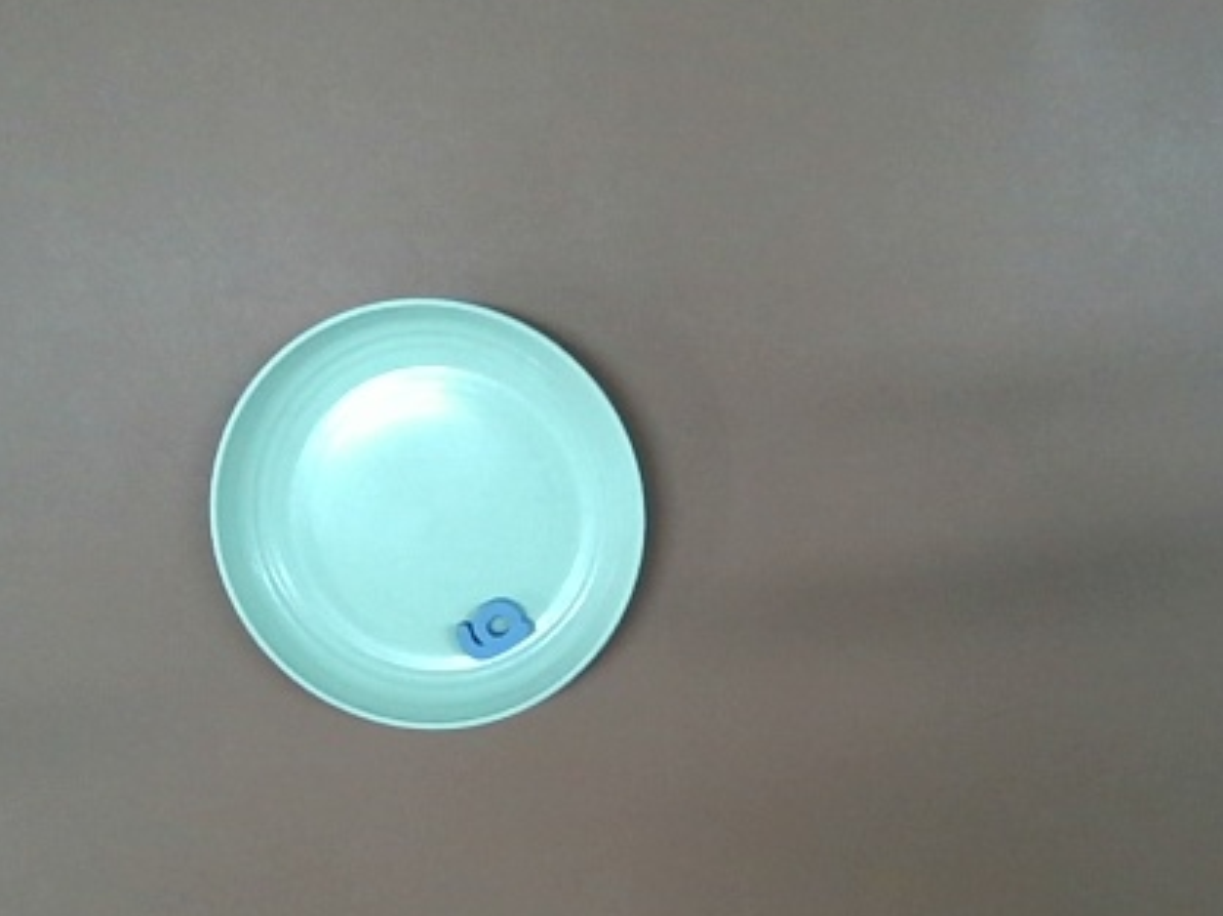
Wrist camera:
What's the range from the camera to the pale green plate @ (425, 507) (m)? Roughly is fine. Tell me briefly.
About 0.54 m from the camera.
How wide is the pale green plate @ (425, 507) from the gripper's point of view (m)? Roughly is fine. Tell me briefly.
Approximately 0.20 m.
